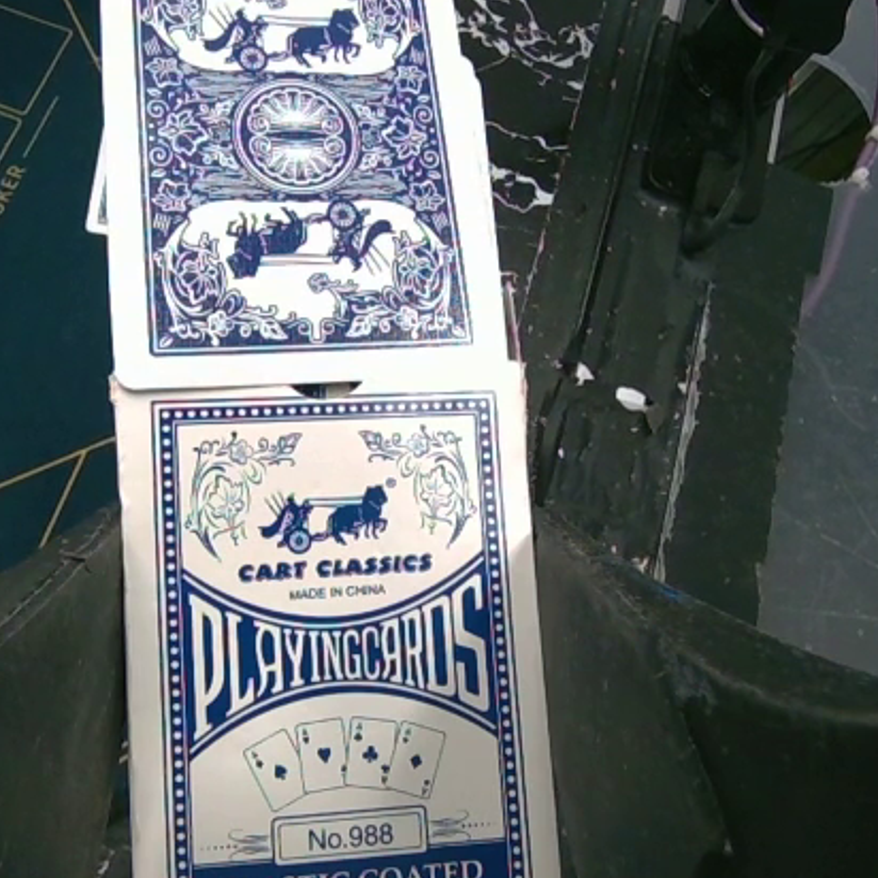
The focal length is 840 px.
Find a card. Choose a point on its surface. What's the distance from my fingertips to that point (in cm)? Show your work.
Where the fingertips would meet: pixel (336, 524), depth ≈ 14.9 cm
Card: pixel (303, 239), depth ≈ 13.7 cm
Ahead = object depth - fingertip depth = 13.7 - 14.9 = -1.2 cm
Right of the fingertips ≈ -0.5 cm
Down from the fingertips ≈ -4.8 cm
Straight-line distance = sqrt(ahead^2 + right^2 + down^2) = sqrt((-1.2)^2 + (-0.5)^2 + (-4.8)^2) = 5.0 cm
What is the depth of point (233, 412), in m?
0.128
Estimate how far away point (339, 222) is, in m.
0.139
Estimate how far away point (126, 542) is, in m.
0.123
